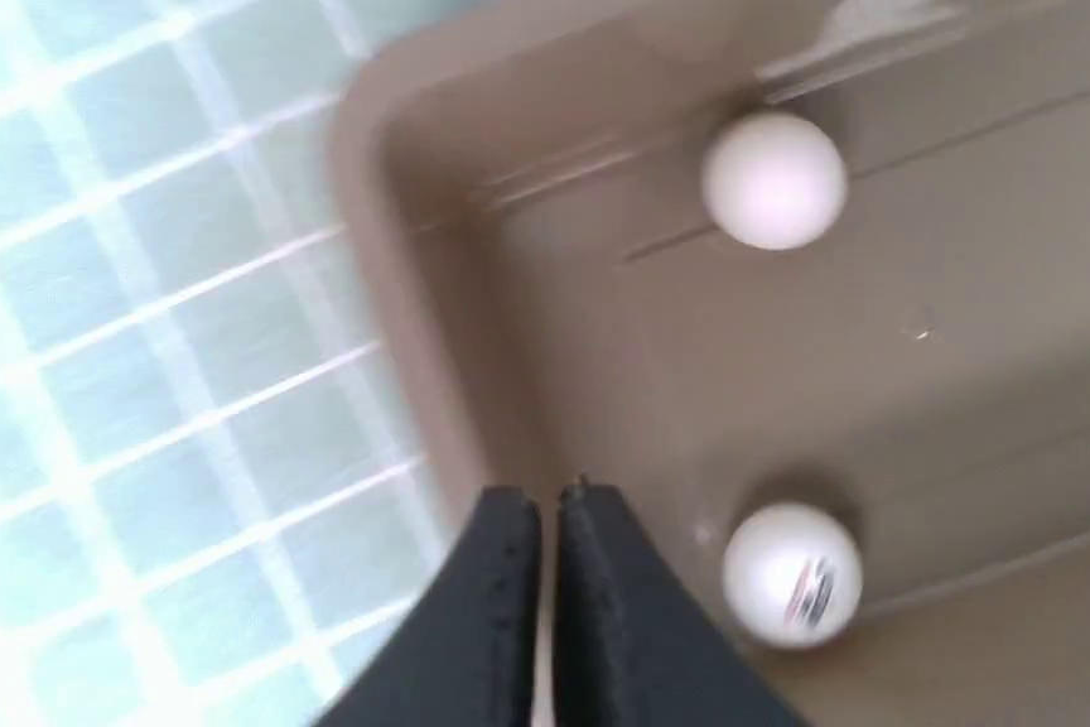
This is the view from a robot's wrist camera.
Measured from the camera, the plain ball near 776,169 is 12.9 inches away.
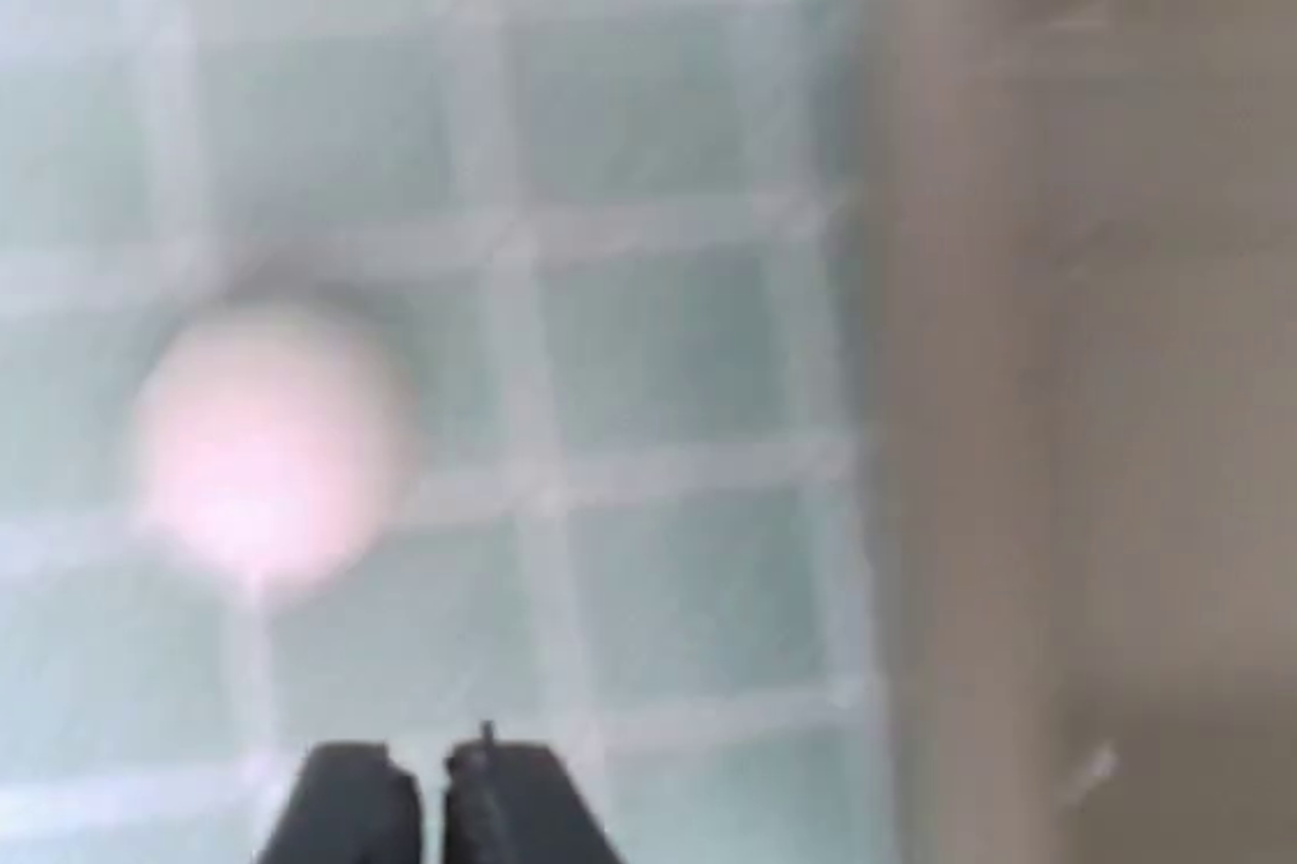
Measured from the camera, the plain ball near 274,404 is 11.6 inches away.
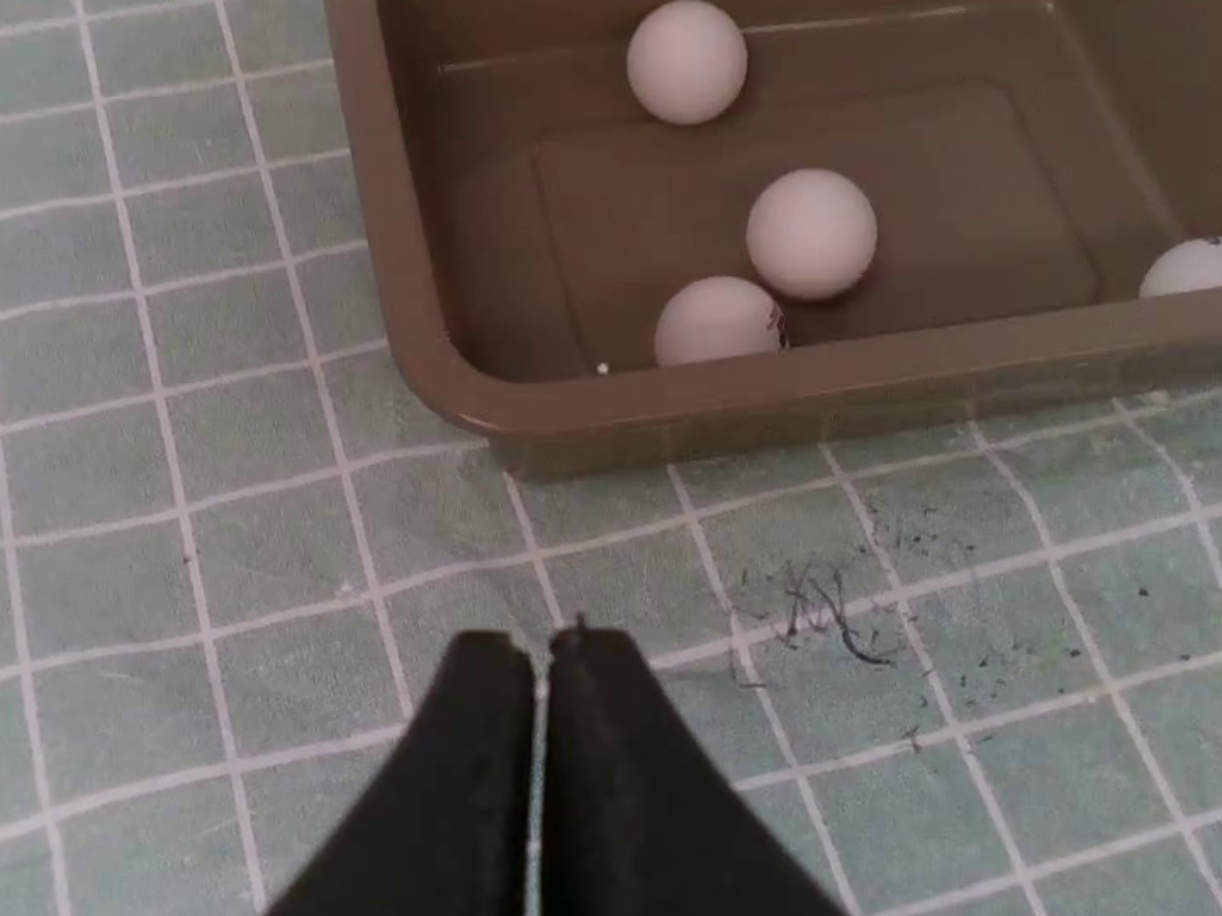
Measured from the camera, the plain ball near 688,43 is 19.9 inches away.
